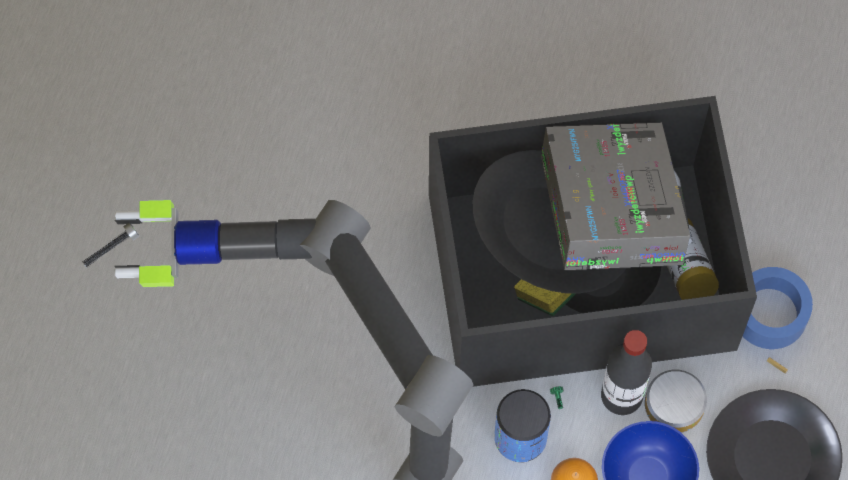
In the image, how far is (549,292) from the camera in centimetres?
340.8

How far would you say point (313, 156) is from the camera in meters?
3.60

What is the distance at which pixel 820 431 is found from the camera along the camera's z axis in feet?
11.26

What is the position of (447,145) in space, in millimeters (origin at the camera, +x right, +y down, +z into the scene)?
(33, -131, 3395)

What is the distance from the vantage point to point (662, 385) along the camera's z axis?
343.3 cm

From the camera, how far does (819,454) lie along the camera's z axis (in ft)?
11.23

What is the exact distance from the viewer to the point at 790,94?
11.934ft

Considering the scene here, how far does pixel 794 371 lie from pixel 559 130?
0.49 meters

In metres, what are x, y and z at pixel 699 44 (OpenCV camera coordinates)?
(0.412, -0.292, 3.667)

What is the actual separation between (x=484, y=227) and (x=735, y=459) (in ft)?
1.61

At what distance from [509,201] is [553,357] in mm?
225

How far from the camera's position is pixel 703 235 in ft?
11.65

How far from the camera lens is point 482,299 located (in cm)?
351.3

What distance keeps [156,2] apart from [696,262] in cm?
92.0

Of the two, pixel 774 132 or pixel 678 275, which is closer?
pixel 678 275
